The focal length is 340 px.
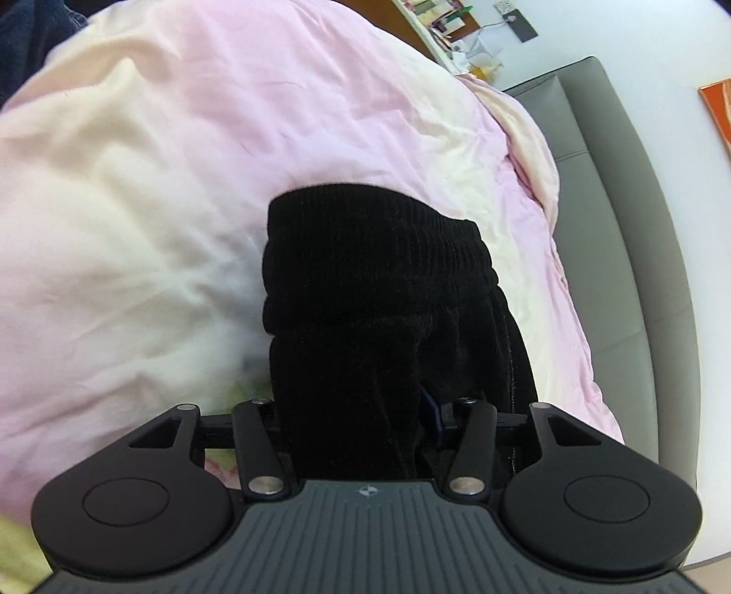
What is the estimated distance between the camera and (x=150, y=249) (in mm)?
118

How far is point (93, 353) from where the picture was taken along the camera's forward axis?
0.090 m

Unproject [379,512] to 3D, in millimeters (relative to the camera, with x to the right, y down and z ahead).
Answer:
(2, 37, 54)

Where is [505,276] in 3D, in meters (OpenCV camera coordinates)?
(0.182, -0.040, 0.423)

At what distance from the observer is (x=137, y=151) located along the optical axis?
11.6 centimetres

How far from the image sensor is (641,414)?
89.4 centimetres

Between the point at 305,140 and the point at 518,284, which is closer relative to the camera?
the point at 305,140

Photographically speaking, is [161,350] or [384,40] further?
[384,40]

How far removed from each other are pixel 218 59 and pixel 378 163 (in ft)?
0.505

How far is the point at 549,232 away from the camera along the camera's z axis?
0.735m

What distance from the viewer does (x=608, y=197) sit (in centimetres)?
87.8

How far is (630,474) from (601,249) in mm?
1112

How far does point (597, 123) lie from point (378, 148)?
106.7 centimetres

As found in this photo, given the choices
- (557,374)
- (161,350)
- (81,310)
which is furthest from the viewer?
(557,374)

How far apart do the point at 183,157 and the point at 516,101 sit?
81.3 cm

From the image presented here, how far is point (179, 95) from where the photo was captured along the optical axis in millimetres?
134

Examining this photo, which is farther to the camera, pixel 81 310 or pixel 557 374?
pixel 557 374

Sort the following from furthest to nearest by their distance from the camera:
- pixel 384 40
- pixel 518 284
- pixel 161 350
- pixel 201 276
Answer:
pixel 518 284 → pixel 384 40 → pixel 201 276 → pixel 161 350

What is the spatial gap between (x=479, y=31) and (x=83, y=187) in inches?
60.98

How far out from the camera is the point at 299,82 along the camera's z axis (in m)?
0.206

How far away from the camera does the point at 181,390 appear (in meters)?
0.116

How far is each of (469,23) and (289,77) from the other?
1.410 metres

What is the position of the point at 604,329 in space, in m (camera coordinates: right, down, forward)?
(0.767, 0.073, 0.917)
